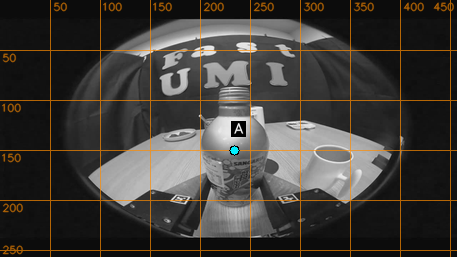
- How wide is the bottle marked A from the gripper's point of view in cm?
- 5.8 cm.
